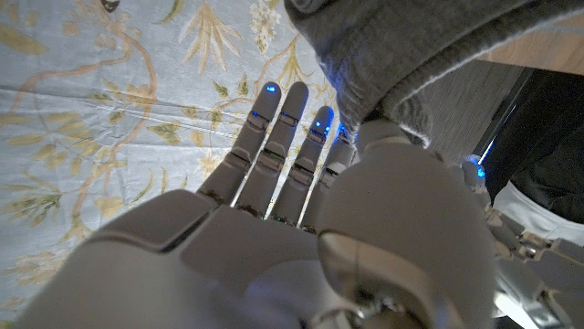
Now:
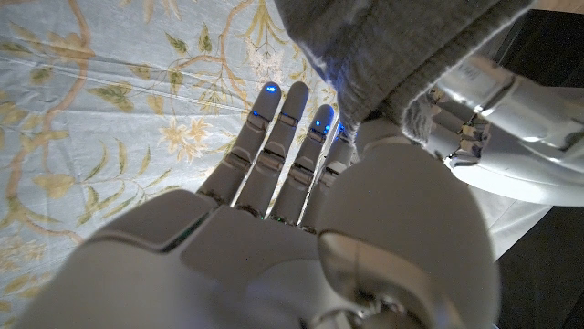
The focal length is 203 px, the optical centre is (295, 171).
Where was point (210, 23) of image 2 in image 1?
[249, 72]
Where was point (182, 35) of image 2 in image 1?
[225, 82]
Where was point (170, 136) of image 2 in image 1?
[205, 165]
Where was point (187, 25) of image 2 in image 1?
[231, 74]
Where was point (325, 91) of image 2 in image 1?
hidden
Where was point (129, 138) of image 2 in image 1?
[172, 167]
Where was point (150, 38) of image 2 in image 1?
[200, 86]
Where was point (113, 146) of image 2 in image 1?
[158, 173]
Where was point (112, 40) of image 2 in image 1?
[172, 88]
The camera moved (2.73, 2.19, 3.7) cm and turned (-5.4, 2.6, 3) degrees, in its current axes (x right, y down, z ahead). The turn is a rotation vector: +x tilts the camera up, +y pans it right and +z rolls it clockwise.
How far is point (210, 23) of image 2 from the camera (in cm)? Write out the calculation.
Match in image 1: (249, 72)
Lens distortion: small, but non-square pixels can throw off triangulation
Depth by eye ≈ 37.8 cm
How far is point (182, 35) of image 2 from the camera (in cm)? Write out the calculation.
Match in image 1: (225, 82)
Lens distortion: small, but non-square pixels can throw off triangulation
Depth by eye ≈ 35.4 cm
